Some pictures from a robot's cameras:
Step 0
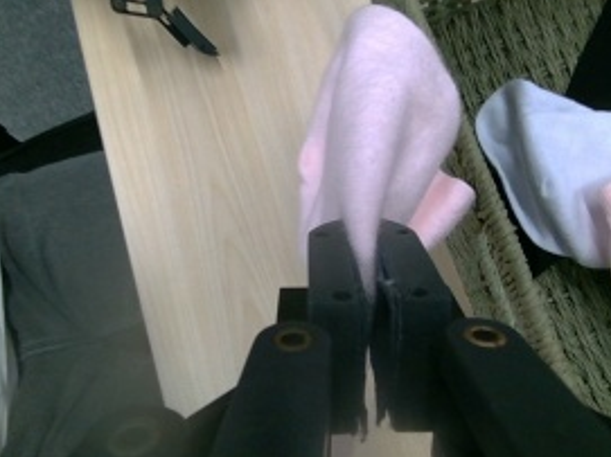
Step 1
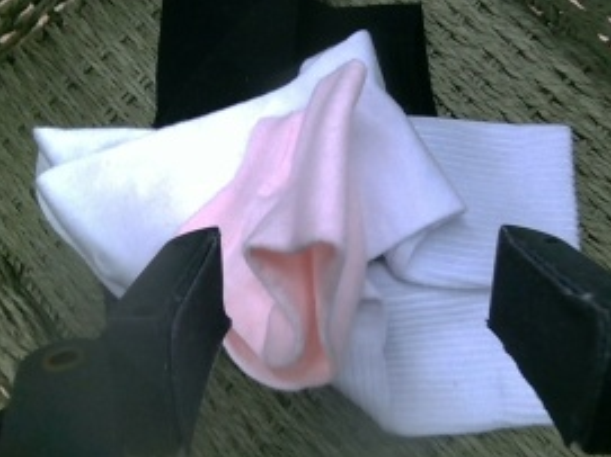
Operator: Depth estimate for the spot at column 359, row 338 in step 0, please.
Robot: 80 mm.
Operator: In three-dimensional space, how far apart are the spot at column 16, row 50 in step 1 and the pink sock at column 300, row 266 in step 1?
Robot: 203 mm.
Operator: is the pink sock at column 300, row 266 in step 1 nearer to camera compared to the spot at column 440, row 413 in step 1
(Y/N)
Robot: Y.
